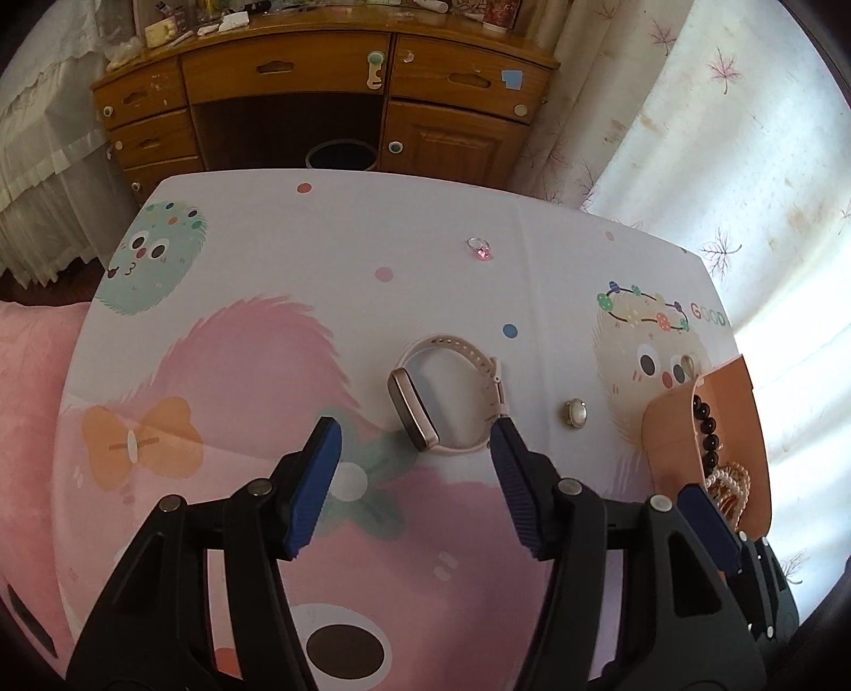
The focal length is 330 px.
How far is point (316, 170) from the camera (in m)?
0.26
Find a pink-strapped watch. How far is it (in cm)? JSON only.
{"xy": [406, 399], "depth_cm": 15.5}
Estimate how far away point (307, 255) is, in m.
0.21
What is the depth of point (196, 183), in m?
0.24
